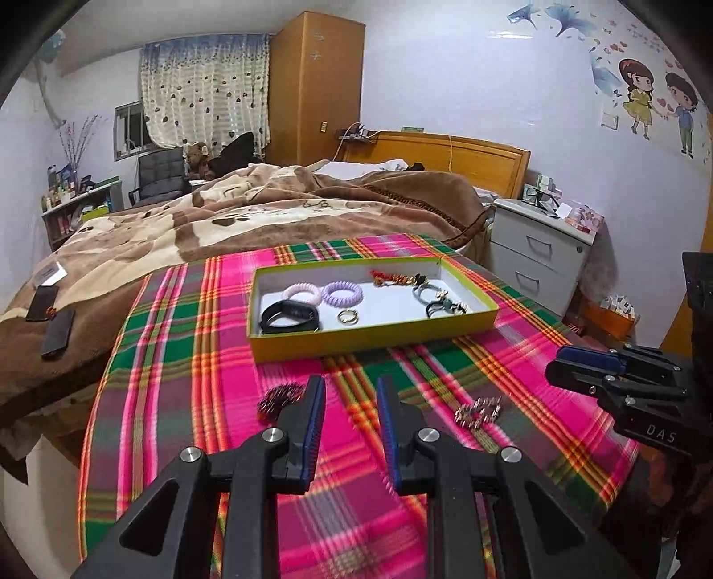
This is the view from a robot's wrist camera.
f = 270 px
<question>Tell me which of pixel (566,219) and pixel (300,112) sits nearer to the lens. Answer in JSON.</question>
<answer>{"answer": "pixel (566,219)"}</answer>
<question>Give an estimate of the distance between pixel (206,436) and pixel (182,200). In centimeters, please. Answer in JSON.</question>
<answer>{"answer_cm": 125.9}</answer>
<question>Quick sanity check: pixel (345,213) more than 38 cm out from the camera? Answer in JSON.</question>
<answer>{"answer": true}</answer>
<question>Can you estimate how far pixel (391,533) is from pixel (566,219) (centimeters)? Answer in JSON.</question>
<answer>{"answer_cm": 110.5}</answer>
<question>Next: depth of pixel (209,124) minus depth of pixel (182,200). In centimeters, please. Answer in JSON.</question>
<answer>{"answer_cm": 81.6}</answer>
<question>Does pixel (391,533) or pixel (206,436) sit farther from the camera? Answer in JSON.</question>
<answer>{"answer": "pixel (206,436)"}</answer>
